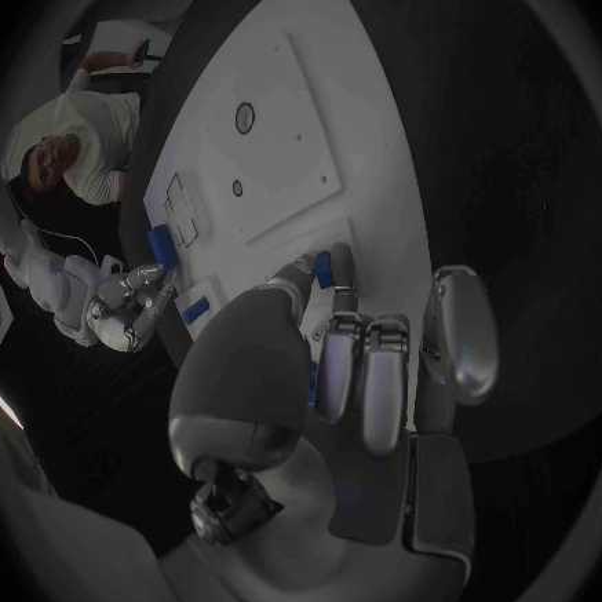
In this photo, of point (313, 331) and point (452, 192), the one closer to the camera is point (452, 192).
The estimated distance from point (313, 331) to point (429, 201) is 12.5 centimetres.
Point (298, 138) appears at a camera distance of 11.5 centimetres.
